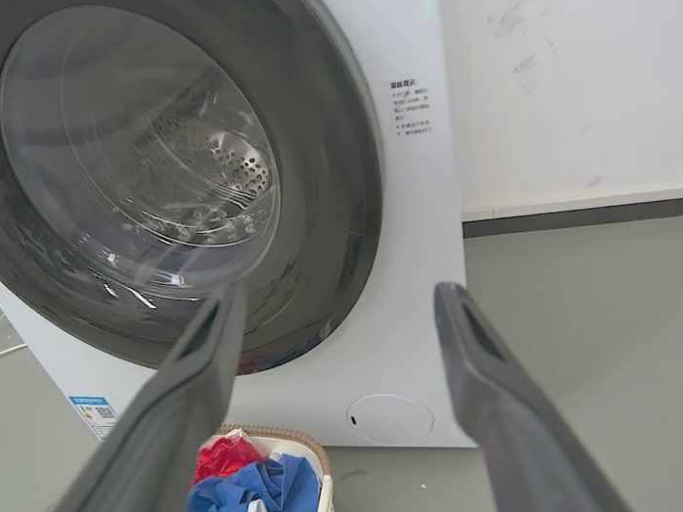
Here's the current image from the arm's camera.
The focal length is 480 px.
depth check: the spot at pixel [441, 255] beyond the spot at pixel [633, 422]?
A) Yes
B) No
Answer: B
Tell me the distance between the camera and the spot at pixel [40, 119].
A) 7.5 centimeters
B) 26.4 centimeters
C) 14.1 centimeters
D) 49.7 centimeters
Answer: D
Quick one: the spot at pixel [302, 468] nearer the lens than the spot at pixel [436, 103]?
A) No
B) Yes
Answer: A
